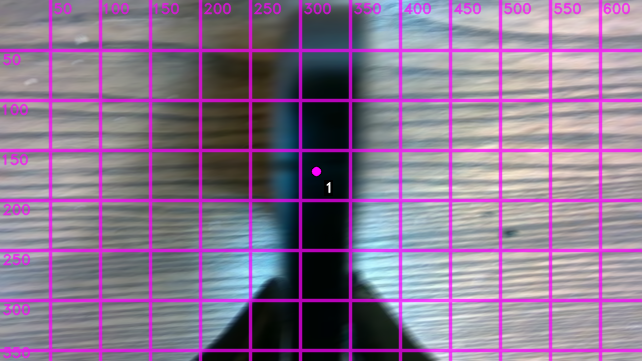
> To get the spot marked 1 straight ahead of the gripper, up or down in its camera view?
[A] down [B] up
B
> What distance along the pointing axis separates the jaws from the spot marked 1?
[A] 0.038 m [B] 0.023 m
B
